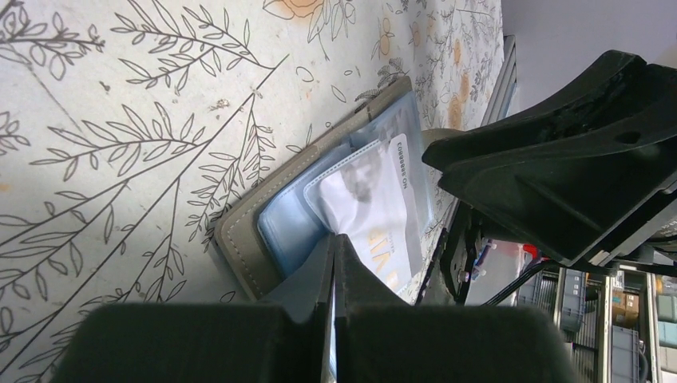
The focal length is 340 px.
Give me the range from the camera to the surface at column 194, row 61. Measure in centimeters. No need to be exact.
10cm
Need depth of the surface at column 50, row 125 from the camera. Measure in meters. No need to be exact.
0.07m
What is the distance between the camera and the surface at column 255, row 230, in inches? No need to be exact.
5in
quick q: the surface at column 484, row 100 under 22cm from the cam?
no
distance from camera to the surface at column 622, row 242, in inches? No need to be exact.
7in
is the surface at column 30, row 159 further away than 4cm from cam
yes
